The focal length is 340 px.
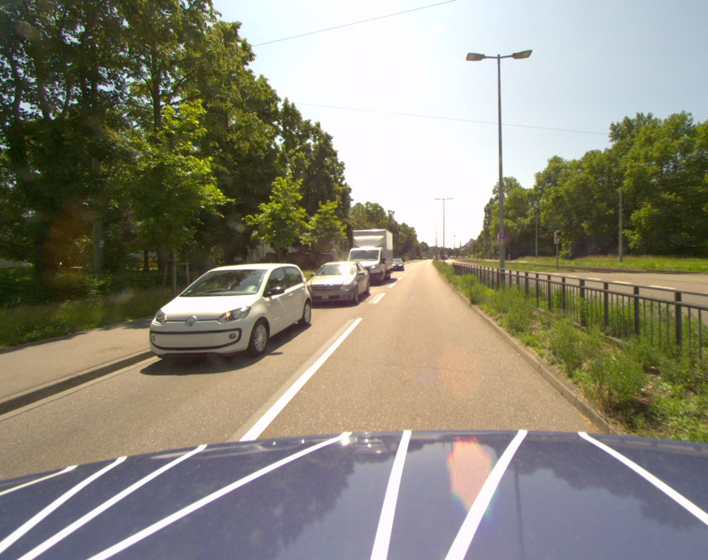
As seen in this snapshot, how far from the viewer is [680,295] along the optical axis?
11707 millimetres

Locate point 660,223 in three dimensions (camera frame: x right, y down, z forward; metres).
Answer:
(45.21, -8.25, 43.32)

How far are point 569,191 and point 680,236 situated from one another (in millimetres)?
20170

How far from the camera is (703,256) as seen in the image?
40724 mm

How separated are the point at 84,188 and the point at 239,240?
15.6 meters

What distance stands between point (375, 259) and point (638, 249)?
169 feet

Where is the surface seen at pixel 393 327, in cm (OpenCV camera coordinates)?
(99, 112, 814)

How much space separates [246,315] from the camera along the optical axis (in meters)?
5.64

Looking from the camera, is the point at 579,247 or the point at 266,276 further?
the point at 579,247

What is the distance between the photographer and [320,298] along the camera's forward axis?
11.1 metres

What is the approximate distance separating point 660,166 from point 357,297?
60516 millimetres

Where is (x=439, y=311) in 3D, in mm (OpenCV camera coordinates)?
(2603, 942, 9925)

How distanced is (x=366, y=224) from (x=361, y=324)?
168 ft

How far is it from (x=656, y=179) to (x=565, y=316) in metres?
65.4

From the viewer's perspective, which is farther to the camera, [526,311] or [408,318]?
[408,318]

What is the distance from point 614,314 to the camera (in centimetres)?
474

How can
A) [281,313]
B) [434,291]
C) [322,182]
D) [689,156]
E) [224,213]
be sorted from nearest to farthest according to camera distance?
[281,313] → [434,291] → [224,213] → [322,182] → [689,156]

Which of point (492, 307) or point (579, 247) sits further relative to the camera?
point (579, 247)

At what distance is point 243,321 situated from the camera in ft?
18.3

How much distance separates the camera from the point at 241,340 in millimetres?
5451

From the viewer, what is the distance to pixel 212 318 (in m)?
5.62

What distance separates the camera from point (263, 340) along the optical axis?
601 centimetres

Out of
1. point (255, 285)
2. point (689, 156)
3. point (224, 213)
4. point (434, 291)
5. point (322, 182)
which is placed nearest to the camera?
point (255, 285)
